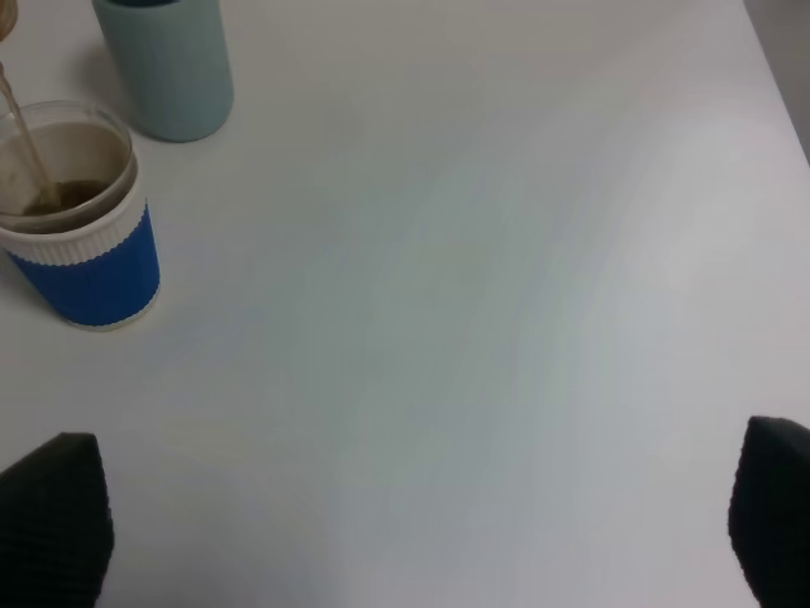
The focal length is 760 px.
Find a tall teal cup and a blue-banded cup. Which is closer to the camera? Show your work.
Tall teal cup: at (165, 62), depth ≈ 40.8 cm
Blue-banded cup: at (82, 241), depth ≈ 31.5 cm
Comparison: 31.5 < 40.8
Answer: blue-banded cup
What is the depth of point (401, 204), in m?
0.453
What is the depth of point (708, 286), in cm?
42.5
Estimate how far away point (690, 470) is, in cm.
35.5
